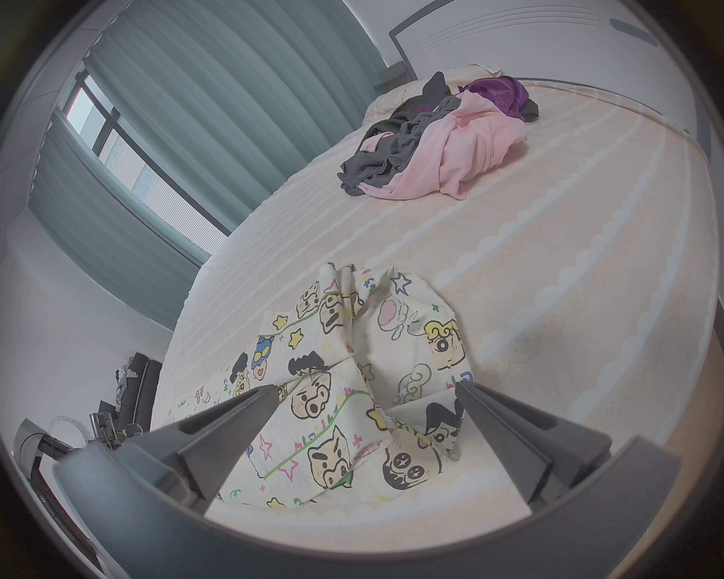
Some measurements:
Query: I'd like to know the distance between the spot at pixel <222, 182> and the spot at pixel <368, 196>. Use mm. Digits only.
Result: 1461
Query: distance camera the spot at pixel <368, 196>
Use mm. Digits only.
Result: 348
Query: Quick one: the spot at pixel <348, 320> nearer the lens than the spot at pixel <222, 182>? (Y/N)
Result: Y
Query: So how far away from us is the spot at pixel <385, 140> in this picture (mm)? Digits only.
Result: 304
Query: What's the camera depth reading for the spot at pixel <483, 312> (mm)? Digits only.
Result: 143
Query: Check whether the distance from the camera to the spot at pixel <384, 259> exceeds 90 mm. (Y/N)
Result: Y
Query: What's the camera's distance to the spot at pixel <536, 226> (mm)? Digits only.
Result: 149
Query: Now find how far the spot at pixel <536, 226> is from the spot at pixel <385, 140>. Use mm. Digits only.
Result: 293
